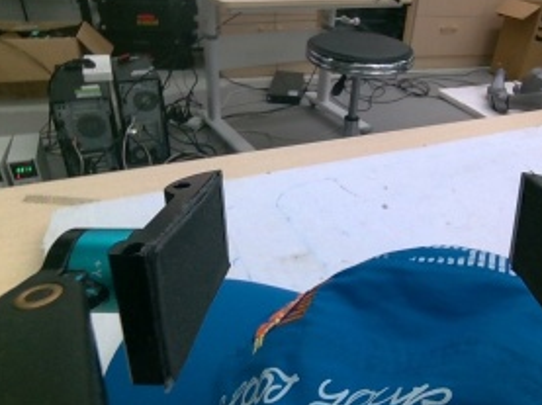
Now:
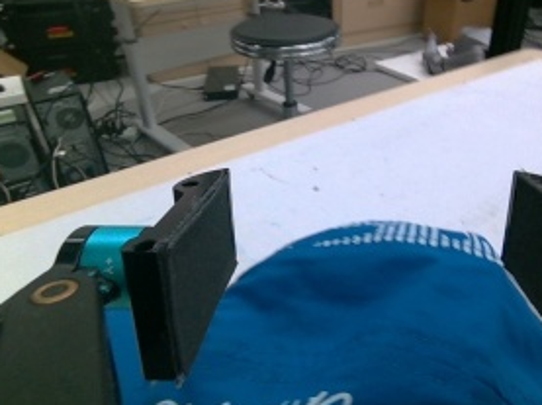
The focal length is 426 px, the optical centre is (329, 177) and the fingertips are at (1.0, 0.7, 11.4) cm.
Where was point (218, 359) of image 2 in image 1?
[319, 341]
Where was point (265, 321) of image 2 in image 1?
[361, 318]
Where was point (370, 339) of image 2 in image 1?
[466, 348]
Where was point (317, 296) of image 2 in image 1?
[412, 304]
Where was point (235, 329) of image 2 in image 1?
[334, 320]
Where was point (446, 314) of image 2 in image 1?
[531, 342]
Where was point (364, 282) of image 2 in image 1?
[454, 301]
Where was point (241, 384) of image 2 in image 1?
[340, 367]
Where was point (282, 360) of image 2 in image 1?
[377, 354]
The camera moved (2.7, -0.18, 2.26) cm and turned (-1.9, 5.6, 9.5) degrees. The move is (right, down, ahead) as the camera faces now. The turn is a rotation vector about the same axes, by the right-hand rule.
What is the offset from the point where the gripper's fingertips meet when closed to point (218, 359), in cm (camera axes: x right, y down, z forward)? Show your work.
Match in image 1: (319, 341)
Lens distortion: small
With the camera's turn undone = (319, 341) rotated by (1.9, -5.6, -9.5) degrees = (304, 328)
Disparity in x = 304 - 218 = 86 px
Pixels from centre = 304 - 329 = -25 px
Depth = (focal length * move right - pixels from centre * move ahead) / disparity = (426 * 2.7 - (-25) * 2.26) / 86 = (1150.2 - (-56.5)) / 86 = 1206.7 / 86 = 14.0 cm
Right of the camera = (x - centre x) * depth / focal length = (218 - 329) * 14.0 / 426 = -3.6 cm
Down from the camera = (y - centre y) * depth / focal length = (359 - 177) * 14.0 / 426 = 6.0 cm
Offset = (right, down, depth) - fingertips = (-3.6, 6.0, 14.0) - (1.0, 0.7, 11.4) = (-4.6, 5.3, 2.6) cm
Is that point where the fingertips would close? no
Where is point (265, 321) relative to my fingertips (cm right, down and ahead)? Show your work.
Match in image 1: (361, 318)
Lens distortion: small
With the camera's turn undone = (361, 318) rotated by (1.9, -5.6, -9.5) degrees = (341, 298)
Disparity in x = 341 - 265 = 76 px
Pixels from centre = 341 - 329 = 12 px
Depth = (focal length * move right - pixels from centre * move ahead) / disparity = (426 * 2.7 - 12 * 2.26) / 76 = (1150.2 - 27.12) / 76 = 1123.08 / 76 = 14.8 cm
Right of the camera = (x - centre x) * depth / focal length = (265 - 329) * 14.8 / 426 = -2.2 cm
Down from the camera = (y - centre y) * depth / focal length = (321 - 177) * 14.8 / 426 = 5.0 cm
Offset = (right, down, depth) - fingertips = (-2.2, 5.0, 14.8) - (1.0, 0.7, 11.4) = (-3.2, 4.3, 3.4) cm
Is that point where the fingertips would close? no
